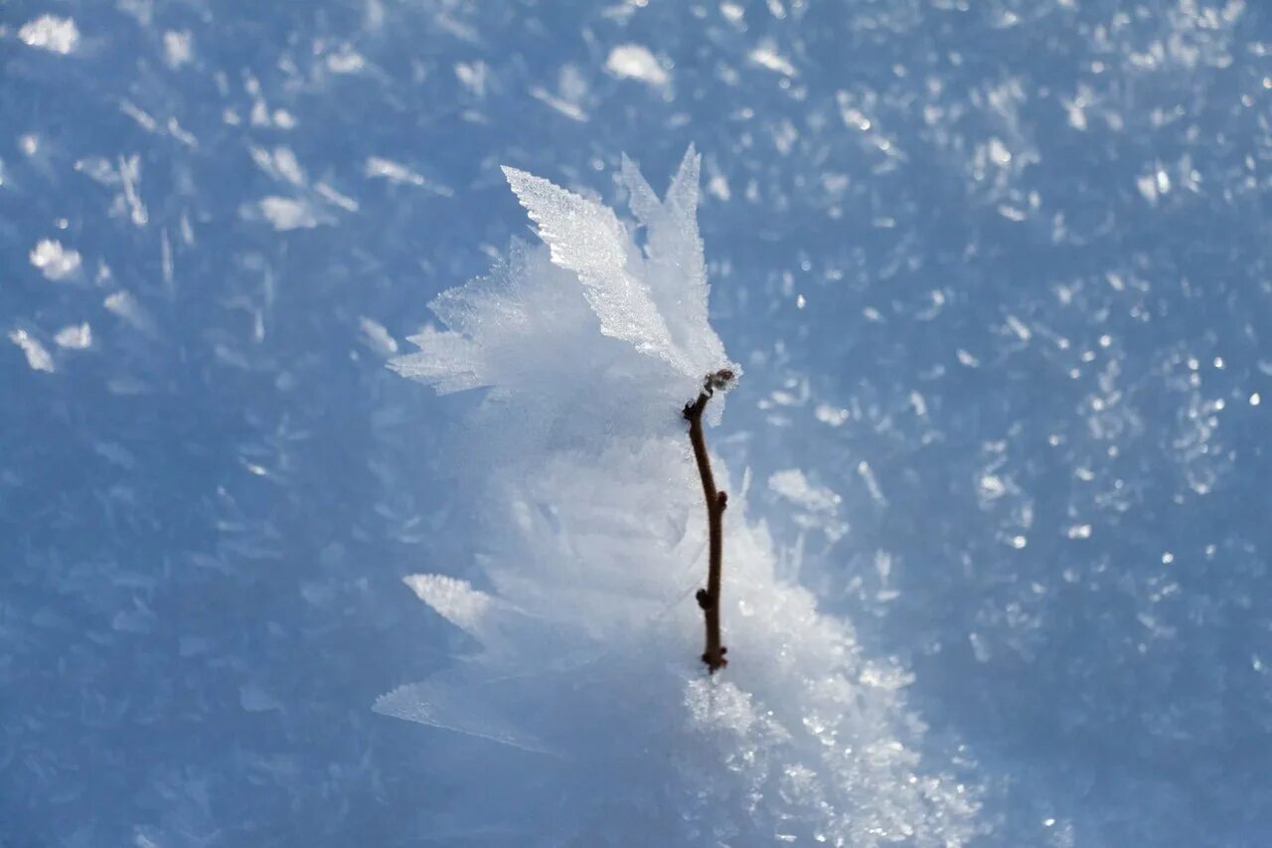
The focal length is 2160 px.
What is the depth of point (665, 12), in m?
0.279
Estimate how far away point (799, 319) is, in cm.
27.2
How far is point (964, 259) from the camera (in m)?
0.275
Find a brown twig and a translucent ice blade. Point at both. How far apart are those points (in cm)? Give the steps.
Brown twig: at (713, 522), depth ≈ 22.5 cm
Translucent ice blade: at (595, 261), depth ≈ 21.4 cm
Offset in the image plane ≈ 2.9 cm
Depth offset = 22.5 − 21.4 = 1.1 cm
Total distance = √(offset in the image plane² + depth offset²) = √(2.9² + 1.1²) = 3.1 cm
